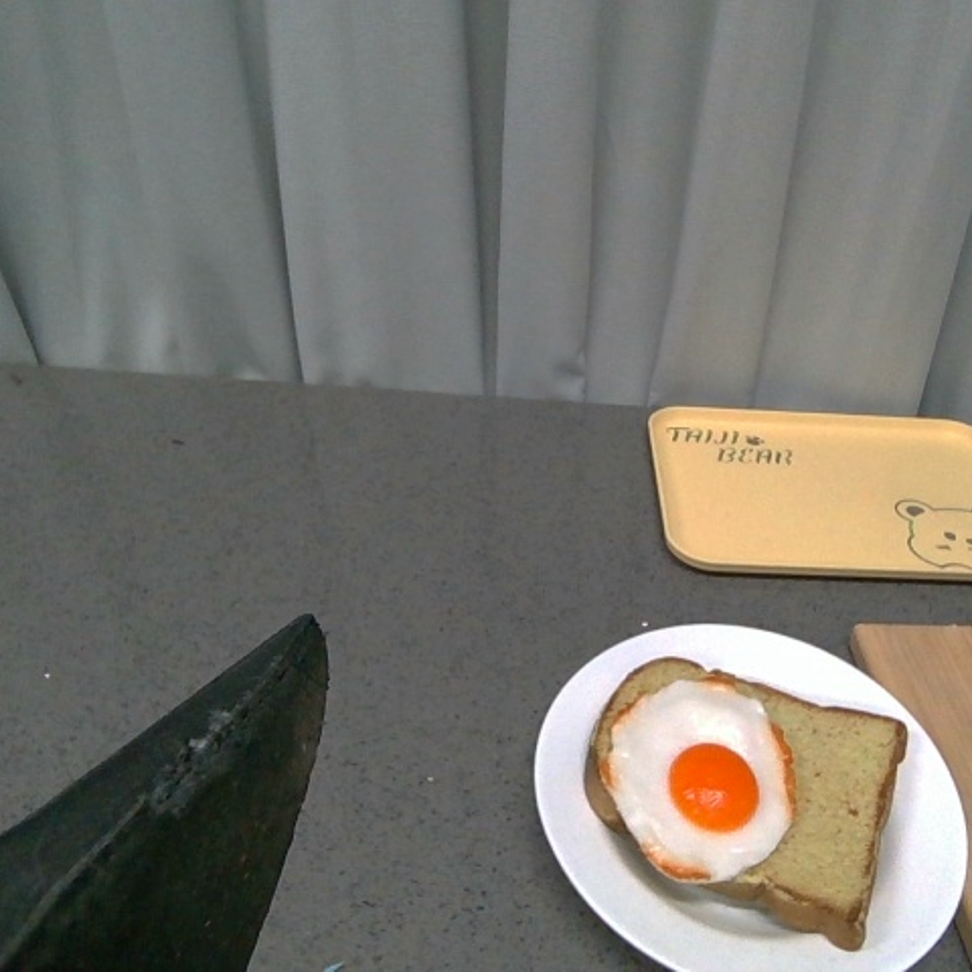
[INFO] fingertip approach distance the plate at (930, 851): 15 cm
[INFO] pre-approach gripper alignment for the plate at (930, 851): Right by 14 cm, then down by 25 cm
